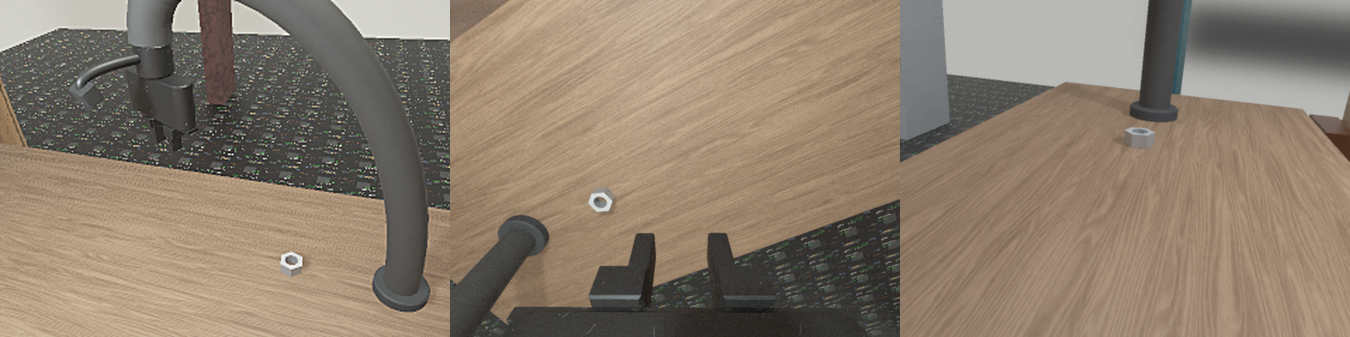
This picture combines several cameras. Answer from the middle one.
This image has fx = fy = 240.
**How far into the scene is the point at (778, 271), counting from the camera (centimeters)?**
164.8

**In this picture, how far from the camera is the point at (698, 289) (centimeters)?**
172.6

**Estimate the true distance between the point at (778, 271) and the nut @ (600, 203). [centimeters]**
161.8

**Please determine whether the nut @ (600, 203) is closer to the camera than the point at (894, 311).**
yes

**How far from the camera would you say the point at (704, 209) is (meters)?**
0.455

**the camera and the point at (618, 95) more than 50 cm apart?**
no

